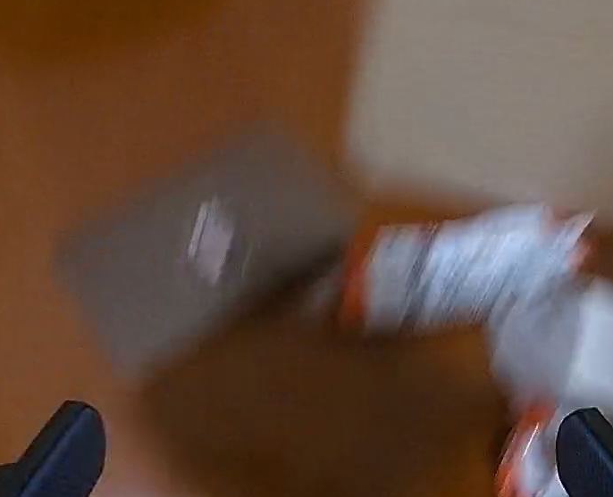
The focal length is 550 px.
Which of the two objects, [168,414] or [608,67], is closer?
[608,67]

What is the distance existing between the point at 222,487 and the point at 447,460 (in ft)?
0.393

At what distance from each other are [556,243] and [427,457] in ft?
0.455

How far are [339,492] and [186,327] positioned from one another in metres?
0.114

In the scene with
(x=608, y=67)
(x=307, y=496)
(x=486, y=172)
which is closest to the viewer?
(x=608, y=67)

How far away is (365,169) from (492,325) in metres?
0.120

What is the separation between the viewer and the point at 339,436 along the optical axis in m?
0.272

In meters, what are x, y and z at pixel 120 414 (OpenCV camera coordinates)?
(-0.096, 0.085, 0.261)

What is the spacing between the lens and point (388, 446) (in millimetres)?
273

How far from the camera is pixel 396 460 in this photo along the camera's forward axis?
27.0 cm

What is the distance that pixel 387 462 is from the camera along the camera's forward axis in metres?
0.269

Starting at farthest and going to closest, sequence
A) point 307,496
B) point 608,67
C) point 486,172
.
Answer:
point 486,172 → point 307,496 → point 608,67

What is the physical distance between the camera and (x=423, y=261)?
0.868ft

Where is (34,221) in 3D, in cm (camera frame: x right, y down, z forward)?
(-15.9, -1.6, 29.4)

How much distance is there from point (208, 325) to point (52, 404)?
9.8cm

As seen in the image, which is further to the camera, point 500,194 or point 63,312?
point 500,194

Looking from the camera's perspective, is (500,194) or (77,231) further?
(500,194)

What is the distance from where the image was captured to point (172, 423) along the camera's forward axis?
263 millimetres

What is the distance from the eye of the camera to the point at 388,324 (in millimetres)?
295

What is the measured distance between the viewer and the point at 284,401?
27.5cm

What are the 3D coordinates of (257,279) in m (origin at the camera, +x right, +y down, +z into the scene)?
(-0.024, 0.015, 0.267)

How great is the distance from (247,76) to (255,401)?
0.207 meters

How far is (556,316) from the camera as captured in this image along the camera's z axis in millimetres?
258
